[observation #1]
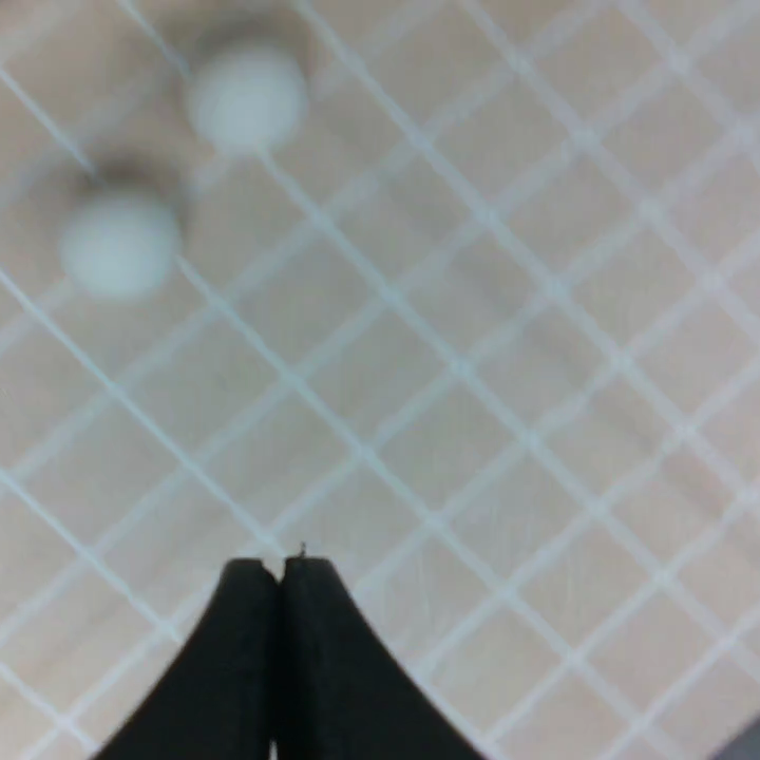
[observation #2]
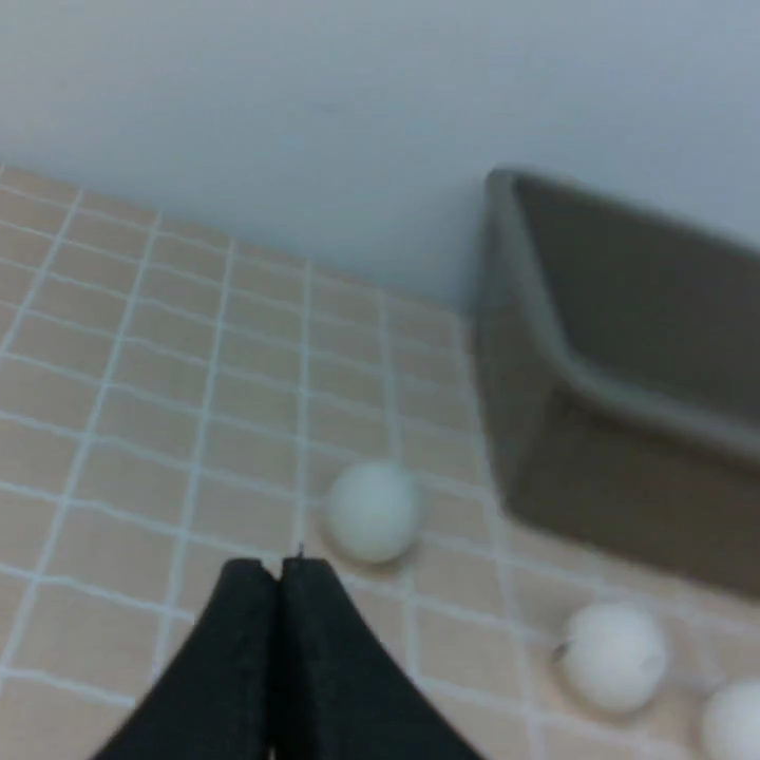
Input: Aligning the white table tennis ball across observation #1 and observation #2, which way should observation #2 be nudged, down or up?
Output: Up.
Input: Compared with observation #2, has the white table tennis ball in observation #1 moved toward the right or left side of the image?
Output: Left.
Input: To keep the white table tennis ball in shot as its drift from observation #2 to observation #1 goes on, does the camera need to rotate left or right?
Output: Left.
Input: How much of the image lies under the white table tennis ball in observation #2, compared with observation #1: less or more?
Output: Less.
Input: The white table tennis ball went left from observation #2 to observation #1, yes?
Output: Yes.
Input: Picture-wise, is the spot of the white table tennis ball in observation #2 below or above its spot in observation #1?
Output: Below.
